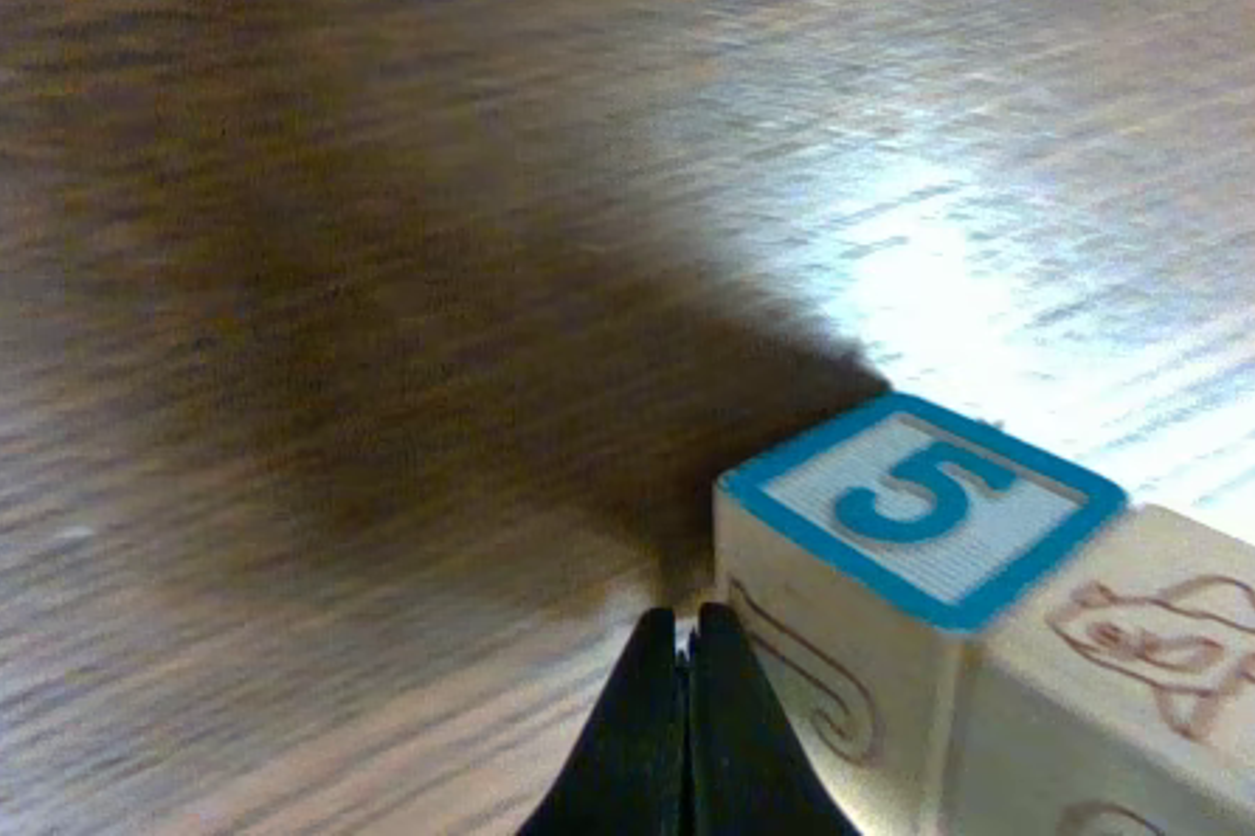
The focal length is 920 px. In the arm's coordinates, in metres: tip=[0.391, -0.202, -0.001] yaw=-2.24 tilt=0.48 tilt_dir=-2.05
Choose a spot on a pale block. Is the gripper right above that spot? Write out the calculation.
Pale block: pixel (899, 522)
Spot straight below the gripper: (654, 608)
Offset right in the picture ≈ 0.016 m
Offset up in the picture ≈ 0.018 m
Picture right, in the arm's axes = (cos(yaw), sin(yaw)) = (cos(-2.24), sin(-2.24)) = (-0.620, -0.784)
Picture up, in the arm's axes = (-sin(yaw), cos(yaw)) = (0.784, -0.620)
Move = offset right × picture right + offset up × picture up = 0.016 × (-0.620, -0.784) + 0.018 × (0.784, -0.620) = (0.004, -0.024) m
Goal = tip + move = (0.391, -0.202) + (0.004, -0.024) = (0.395, -0.226) m
Length of the move = √(0.004² + (-0.024)²) = 0.024 m
Lined up (within 0.02 m)? 0.024 ≥ 0.02, so no
